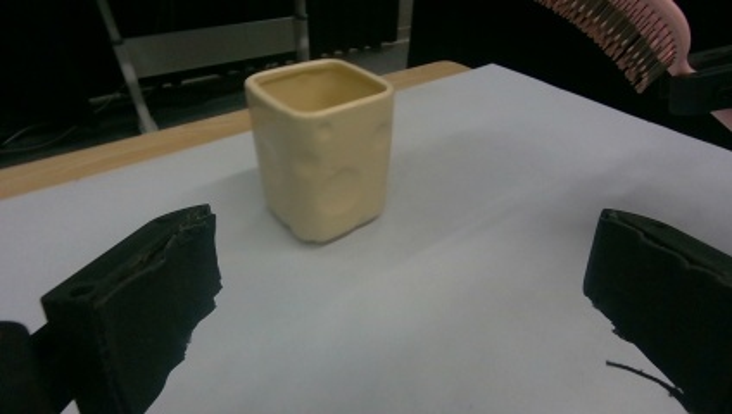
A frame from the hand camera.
- Depth of the cup at pixel (313, 190) from the viewer? (Unit: cm) A rough figure will do.
- About 25cm.
- Give me the depth of the brush at pixel (639, 30). (Unit: cm) A rough figure will do.
- About 21cm.
- I'm curious how wide the cup at pixel (313, 190) is. (Unit: cm) A rough figure will do.
- About 10cm.
